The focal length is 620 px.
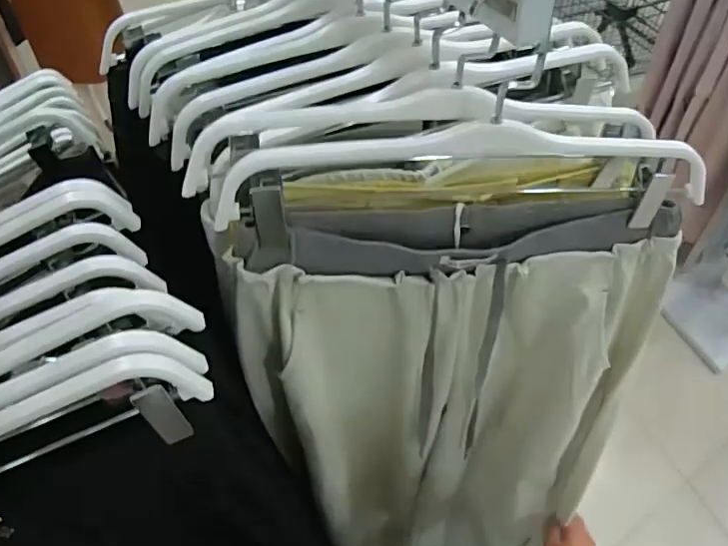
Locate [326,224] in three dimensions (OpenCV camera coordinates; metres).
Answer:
(-0.026, -0.033, 0.425)

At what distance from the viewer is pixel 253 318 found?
0.473 metres

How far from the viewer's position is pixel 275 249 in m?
0.429

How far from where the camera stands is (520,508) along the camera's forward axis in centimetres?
67.9

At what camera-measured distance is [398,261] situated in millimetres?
448

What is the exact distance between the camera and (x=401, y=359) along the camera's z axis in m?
0.554

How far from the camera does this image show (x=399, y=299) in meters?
0.491

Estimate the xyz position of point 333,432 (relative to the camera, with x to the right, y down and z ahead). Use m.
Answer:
(-0.031, 0.161, 0.610)

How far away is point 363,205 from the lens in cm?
42.7

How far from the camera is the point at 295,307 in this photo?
470mm

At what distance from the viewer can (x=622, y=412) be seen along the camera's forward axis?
5.109 feet

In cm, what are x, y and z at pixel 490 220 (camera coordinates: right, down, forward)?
(9.1, -3.9, 43.9)
